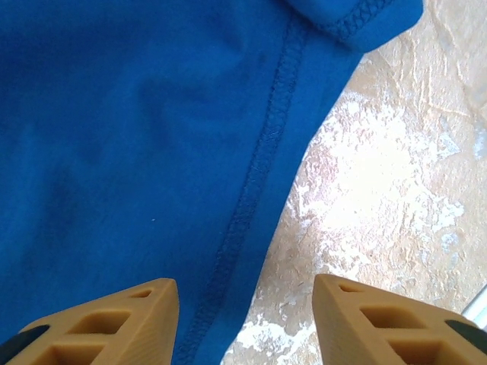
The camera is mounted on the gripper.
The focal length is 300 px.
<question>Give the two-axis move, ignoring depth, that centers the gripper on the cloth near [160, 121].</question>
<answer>Jog 30 mm to the left and 44 mm up.</answer>
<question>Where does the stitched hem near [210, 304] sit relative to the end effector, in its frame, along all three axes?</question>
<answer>Shift 12 mm to the left, 21 mm down and 12 mm forward.</answer>
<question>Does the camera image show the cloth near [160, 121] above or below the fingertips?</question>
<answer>In the camera image, the cloth near [160, 121] is above the fingertips.</answer>
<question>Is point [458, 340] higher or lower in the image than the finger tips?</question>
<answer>Point [458, 340] is lower in the image.</answer>
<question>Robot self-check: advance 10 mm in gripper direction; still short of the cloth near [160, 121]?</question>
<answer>yep</answer>
